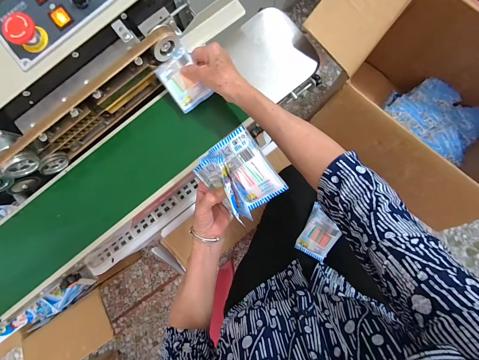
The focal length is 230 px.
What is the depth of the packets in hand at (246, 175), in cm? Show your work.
Edge pixels: (214, 144), (266, 203)
True size ≈ 10.9 cm
Size in pixels = sqrt((266 - 214)^2 + (203 - 144)^2) = 79 px
Distance = focal length * true size / size in pixels = 230 * 10.9 / 79 = 31.7 cm
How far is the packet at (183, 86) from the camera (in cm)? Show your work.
Edge pixels: (172, 52), (206, 99)
True size ≈ 10.1 cm
Size in pixels = sqrt((206 - 172)^2 + (99 - 52)^2) = 58 px
Distance = focal length * true size / size in pixels = 230 * 10.1 / 58 = 40.1 cm
